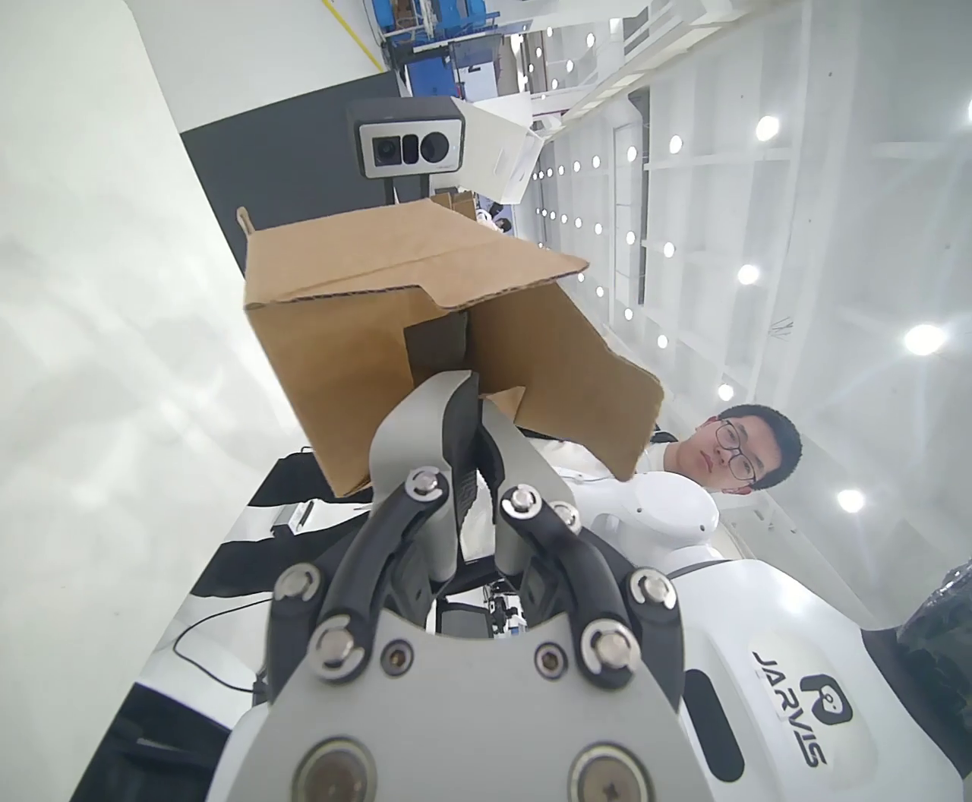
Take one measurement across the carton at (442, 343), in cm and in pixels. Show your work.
Real size: about 9.7 cm
Edge pixels: (266, 356), (598, 333)
Size in the image = sqrt((598 - 266)^2 + (356 - 333)^2) = 333 px
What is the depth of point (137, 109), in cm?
36.7
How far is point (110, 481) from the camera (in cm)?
30.4
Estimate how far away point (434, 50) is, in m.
4.838
